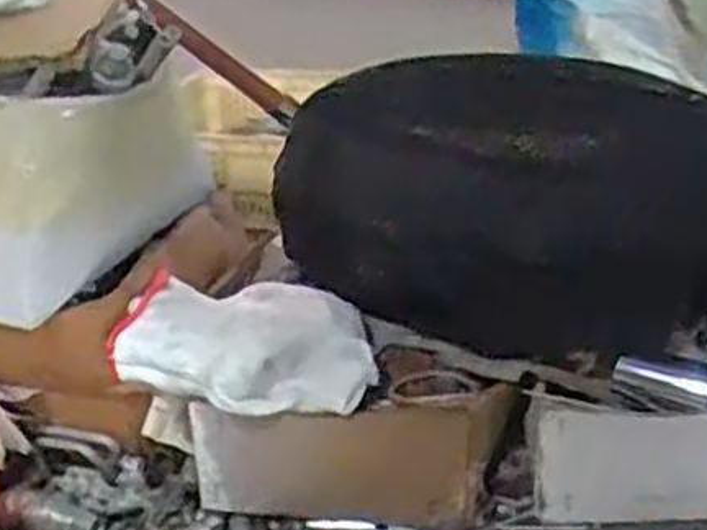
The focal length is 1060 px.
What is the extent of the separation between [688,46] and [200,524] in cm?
64.5

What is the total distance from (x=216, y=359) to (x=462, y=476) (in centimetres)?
11.6

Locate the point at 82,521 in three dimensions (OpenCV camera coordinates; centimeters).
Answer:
(-12.3, 11.6, 48.8)

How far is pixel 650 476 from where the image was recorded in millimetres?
460

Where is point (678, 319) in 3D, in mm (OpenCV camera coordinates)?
(152, 26, 494)

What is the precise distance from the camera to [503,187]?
469 mm

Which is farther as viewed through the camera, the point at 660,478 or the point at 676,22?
the point at 676,22

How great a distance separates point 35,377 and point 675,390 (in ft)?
0.94

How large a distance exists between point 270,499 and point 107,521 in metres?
0.08

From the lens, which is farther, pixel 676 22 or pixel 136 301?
pixel 676 22

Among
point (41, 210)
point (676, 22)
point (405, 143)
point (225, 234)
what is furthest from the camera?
point (676, 22)

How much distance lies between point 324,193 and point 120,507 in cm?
17.1

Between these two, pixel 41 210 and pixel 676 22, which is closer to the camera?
pixel 41 210

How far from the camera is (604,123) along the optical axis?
456 millimetres

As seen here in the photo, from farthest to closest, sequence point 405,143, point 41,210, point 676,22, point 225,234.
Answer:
point 676,22
point 225,234
point 405,143
point 41,210

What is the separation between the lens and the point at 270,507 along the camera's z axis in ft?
1.56

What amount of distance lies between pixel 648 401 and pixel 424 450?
0.10 meters

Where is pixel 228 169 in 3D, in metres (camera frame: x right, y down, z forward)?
(-0.185, -0.142, 1.576)

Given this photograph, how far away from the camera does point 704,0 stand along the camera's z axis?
0.87m

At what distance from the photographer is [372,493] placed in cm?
46.1

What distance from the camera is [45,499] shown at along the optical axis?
0.49 m

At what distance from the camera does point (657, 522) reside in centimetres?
47.3

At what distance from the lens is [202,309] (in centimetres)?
45.2
